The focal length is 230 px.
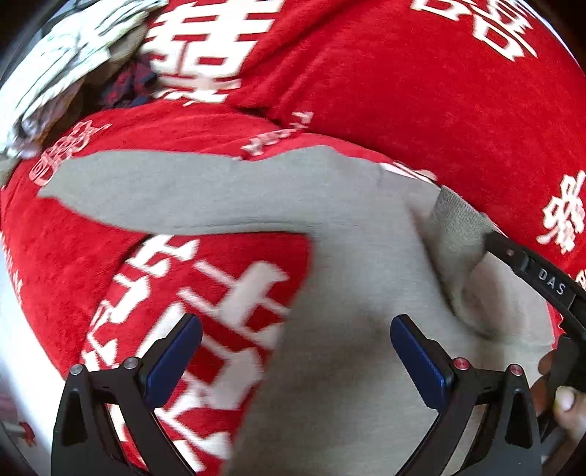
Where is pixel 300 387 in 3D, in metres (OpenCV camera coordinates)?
(0.003, 0.080, 0.115)

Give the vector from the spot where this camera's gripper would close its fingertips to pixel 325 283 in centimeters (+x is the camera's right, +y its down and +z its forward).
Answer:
(2.1, -1.1, 2.5)

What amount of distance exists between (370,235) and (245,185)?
12.8 cm

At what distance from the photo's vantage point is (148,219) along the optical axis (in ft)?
0.587

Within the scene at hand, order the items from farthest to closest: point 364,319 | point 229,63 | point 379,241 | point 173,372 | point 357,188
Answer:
point 229,63
point 357,188
point 379,241
point 364,319
point 173,372

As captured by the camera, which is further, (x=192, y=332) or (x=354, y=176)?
(x=354, y=176)

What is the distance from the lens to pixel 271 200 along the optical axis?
20.0 centimetres

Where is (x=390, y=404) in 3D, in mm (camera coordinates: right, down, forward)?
(61, 100, 110)

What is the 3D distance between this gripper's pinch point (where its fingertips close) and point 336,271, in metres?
0.046

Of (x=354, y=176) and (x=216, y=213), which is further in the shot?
(x=354, y=176)

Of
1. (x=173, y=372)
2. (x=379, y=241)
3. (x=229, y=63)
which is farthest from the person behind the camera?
(x=229, y=63)

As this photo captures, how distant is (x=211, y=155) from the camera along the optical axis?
24.8 centimetres

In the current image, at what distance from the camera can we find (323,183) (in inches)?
8.74

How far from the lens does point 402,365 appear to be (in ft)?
0.413

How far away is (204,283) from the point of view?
149mm

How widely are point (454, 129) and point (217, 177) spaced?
1.138ft

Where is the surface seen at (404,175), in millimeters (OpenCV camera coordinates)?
(160, -108, 290)

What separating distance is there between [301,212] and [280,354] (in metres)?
0.116

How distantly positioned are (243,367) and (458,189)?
1.364 ft

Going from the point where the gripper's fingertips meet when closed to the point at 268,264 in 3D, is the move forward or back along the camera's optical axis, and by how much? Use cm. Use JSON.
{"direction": "forward", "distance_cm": 3.3}

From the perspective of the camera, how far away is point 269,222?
180 mm

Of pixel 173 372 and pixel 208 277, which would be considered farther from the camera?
pixel 208 277

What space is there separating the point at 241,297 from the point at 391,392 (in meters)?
0.119

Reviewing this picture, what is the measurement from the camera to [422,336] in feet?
0.273

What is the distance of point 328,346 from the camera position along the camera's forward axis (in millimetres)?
130

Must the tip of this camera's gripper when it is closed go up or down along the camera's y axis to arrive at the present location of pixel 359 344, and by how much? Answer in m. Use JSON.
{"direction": "down", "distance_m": 0.026}

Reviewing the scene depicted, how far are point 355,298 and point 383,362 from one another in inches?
1.92
